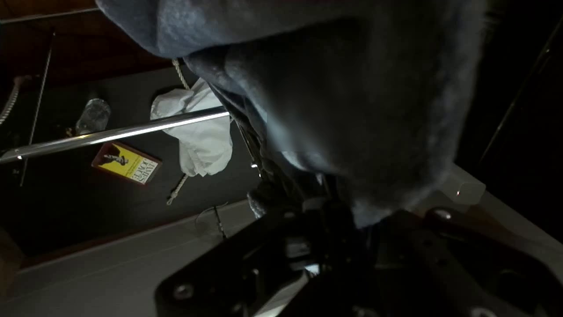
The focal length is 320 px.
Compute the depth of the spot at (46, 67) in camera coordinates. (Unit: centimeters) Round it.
119
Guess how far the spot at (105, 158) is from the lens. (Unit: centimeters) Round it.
103
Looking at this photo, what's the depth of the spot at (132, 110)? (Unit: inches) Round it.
39
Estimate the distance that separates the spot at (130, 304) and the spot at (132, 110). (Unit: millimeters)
826
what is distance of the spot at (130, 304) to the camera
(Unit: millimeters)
1312
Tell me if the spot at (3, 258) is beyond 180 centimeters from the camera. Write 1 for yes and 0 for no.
0
